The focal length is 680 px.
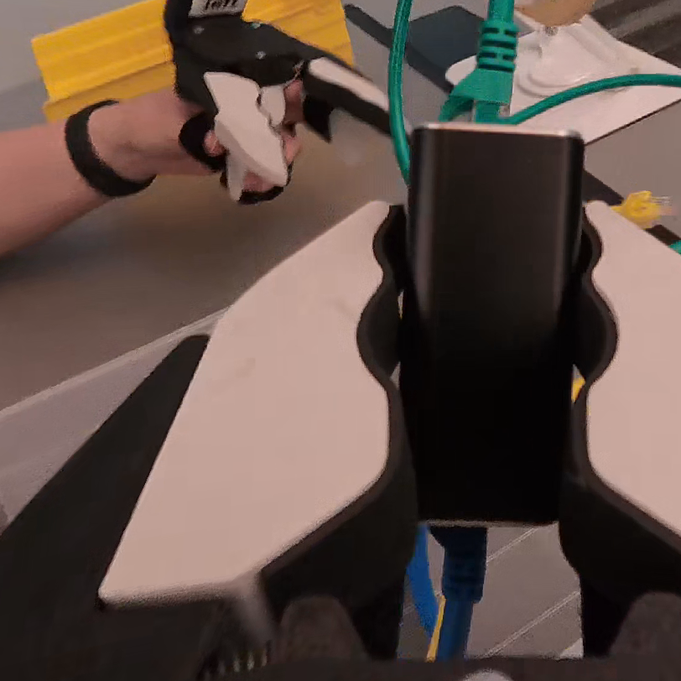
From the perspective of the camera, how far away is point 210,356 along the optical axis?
9.7 centimetres

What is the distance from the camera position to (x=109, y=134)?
49.5 centimetres

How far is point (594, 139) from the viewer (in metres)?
0.511

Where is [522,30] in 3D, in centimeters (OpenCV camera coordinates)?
(20.1, -34.5, 68.9)

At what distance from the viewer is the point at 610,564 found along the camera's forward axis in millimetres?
72

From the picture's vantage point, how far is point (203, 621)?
6.9cm

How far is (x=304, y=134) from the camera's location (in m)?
0.670

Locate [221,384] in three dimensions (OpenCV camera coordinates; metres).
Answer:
(-0.014, 0.005, 0.093)

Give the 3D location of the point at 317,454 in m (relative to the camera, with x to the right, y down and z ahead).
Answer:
(-0.001, 0.012, 0.081)

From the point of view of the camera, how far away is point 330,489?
0.077 m

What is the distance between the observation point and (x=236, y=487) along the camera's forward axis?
79mm

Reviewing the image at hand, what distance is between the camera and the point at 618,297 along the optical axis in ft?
0.304
